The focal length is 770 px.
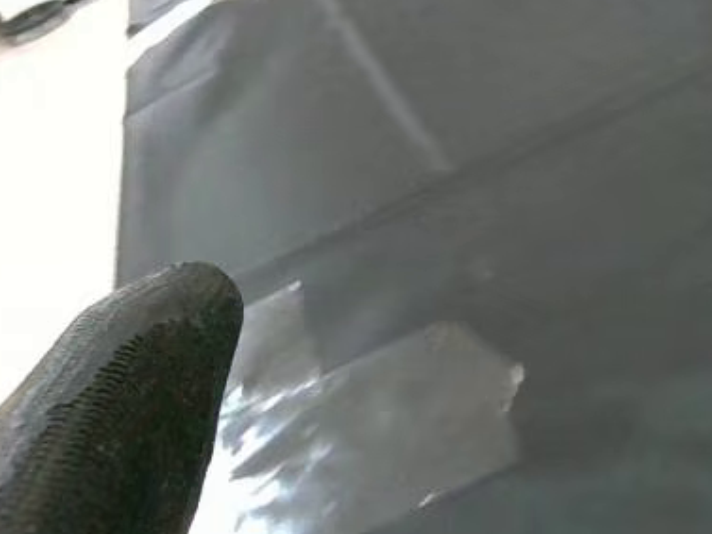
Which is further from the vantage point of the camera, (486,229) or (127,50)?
(127,50)

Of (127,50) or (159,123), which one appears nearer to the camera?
(159,123)

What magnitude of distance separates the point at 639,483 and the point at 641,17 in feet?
0.785

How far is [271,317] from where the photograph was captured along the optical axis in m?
0.292

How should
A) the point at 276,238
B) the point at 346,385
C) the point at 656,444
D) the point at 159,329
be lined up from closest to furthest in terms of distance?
the point at 159,329, the point at 656,444, the point at 346,385, the point at 276,238

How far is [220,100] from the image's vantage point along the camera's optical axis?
17.72 inches

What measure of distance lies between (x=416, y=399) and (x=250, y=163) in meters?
0.186

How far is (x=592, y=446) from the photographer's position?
0.671 feet

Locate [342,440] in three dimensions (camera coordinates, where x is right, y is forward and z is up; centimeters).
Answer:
(-0.3, 23.7, -5.2)

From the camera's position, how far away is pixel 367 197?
327mm

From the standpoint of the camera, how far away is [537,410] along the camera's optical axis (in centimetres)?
21.9

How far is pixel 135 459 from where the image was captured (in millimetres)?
74

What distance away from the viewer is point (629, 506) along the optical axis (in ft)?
0.622

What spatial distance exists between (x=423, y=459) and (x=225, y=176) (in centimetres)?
20.6

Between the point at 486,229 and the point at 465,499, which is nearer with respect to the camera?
the point at 465,499

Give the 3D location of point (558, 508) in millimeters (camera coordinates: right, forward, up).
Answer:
(51, 196, -61)

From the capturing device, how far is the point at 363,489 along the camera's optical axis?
221 millimetres

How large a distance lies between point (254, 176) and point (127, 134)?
0.126m

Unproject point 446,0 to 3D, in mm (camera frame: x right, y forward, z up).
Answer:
(53, 442, 157)

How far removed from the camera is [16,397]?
0.234 ft

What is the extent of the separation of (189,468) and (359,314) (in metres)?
0.191

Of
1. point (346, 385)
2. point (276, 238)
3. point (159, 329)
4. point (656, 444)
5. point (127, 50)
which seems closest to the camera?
point (159, 329)

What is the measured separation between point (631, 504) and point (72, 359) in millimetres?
157
